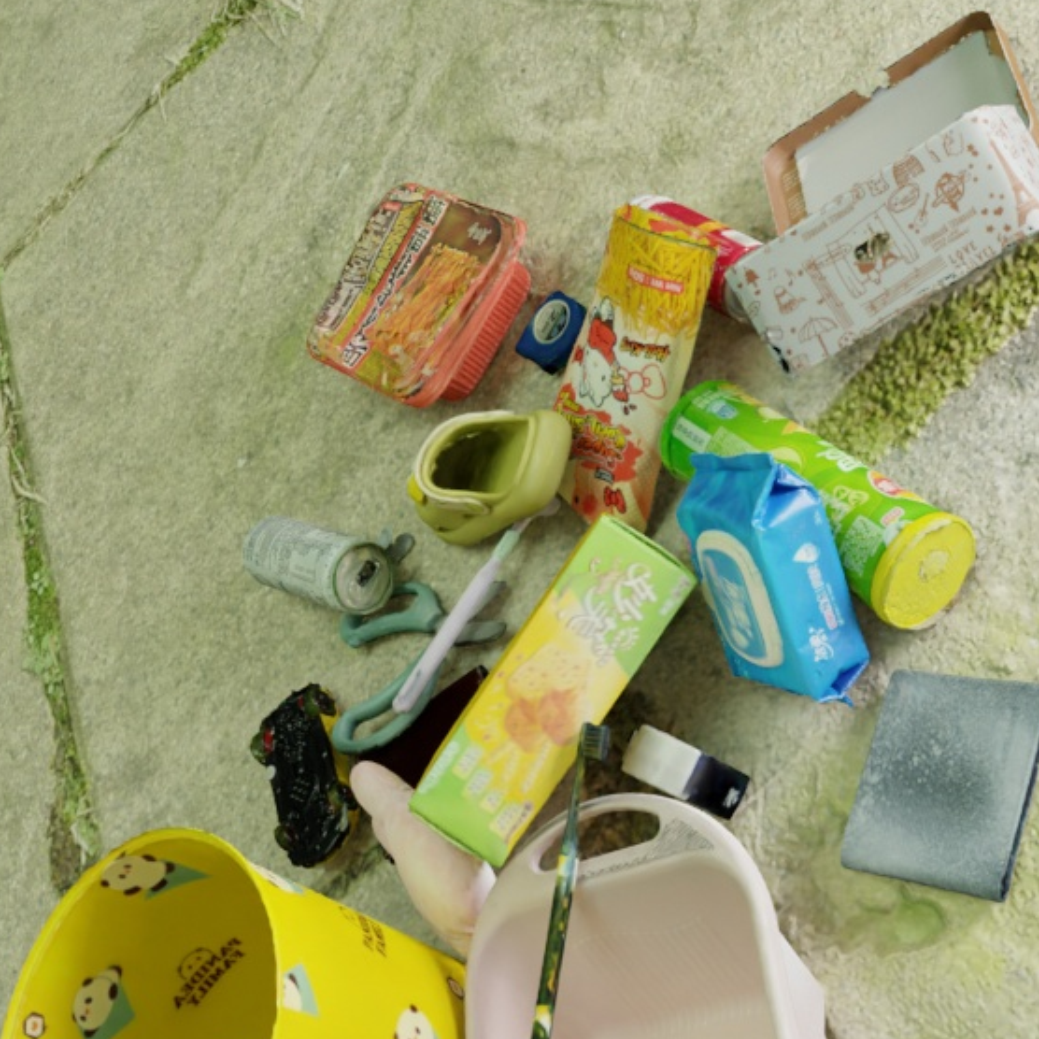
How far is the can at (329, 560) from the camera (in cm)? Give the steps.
Endpoints: (243, 546), (393, 586)
Actual span ≈ 11.9 cm
Span in the image = √((393 − 243)² + (586 − 546)²) = 155 px
Focal length ≈ 1710 px
Distance from the camera = focal length × actual span ÷ span in the image = 1710 × 11.9 ÷ 155 = 131.3 cm
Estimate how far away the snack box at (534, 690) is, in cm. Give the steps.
Endpoints: (652, 542), (447, 839)
Actual span ≈ 22.3 cm
Span in the image = √((652 − 447)² + (839 − 542)²) = 361 px
Distance from the camera = focal length × actual span ÷ span in the image = 1710 × 22.3 ÷ 361 = 105.6 cm
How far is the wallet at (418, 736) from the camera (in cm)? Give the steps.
Endpoints: (372, 762), (486, 669)
Actual span ≈ 10.2 cm
Span in the image = √((486 − 372)² + (762 − 669)²) = 147 px
Distance from the camera = focal length × actual span ÷ span in the image = 1710 × 10.2 ÷ 147 = 118.7 cm
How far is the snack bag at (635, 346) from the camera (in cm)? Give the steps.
Endpoints: (667, 218), (587, 521)
Actual span ≈ 21.0 cm
Span in the image = √((667 − 587)² + (521 − 218)²) = 313 px
Distance from the camera = focal length × actual span ÷ span in the image = 1710 × 21.0 ÷ 313 = 114.7 cm
